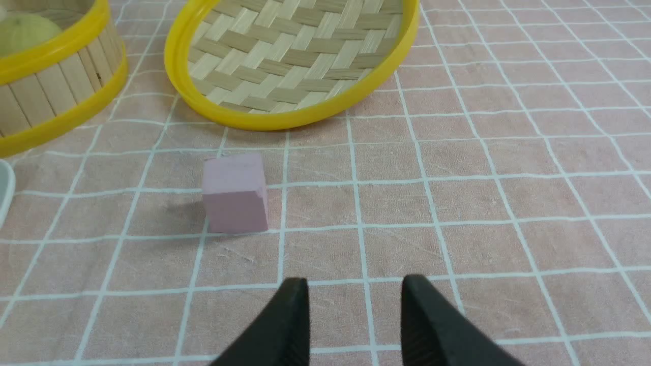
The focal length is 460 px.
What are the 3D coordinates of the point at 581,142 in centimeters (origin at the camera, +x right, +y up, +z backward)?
(18.4, 3.7, -34.6)

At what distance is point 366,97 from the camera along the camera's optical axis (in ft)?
1.291

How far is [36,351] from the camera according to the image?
0.233 m

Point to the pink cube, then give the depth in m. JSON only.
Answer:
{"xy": [235, 193], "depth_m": 0.264}

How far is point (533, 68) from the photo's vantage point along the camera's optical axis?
1.392 ft

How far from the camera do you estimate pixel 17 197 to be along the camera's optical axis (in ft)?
1.036

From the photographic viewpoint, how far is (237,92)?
393 millimetres

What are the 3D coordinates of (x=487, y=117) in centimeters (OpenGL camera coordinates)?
(12.3, 6.0, -37.1)

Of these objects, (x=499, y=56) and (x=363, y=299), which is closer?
(x=363, y=299)

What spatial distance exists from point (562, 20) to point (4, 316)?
0.547 m

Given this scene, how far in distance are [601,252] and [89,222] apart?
31.4cm

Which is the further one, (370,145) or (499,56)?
(499,56)

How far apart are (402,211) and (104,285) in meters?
0.182

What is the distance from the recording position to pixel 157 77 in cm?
42.6

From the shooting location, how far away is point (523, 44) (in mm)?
457

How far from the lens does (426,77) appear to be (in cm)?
41.6

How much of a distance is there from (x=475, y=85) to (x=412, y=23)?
0.082 m

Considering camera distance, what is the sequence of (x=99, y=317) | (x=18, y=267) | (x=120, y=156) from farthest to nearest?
(x=120, y=156), (x=18, y=267), (x=99, y=317)
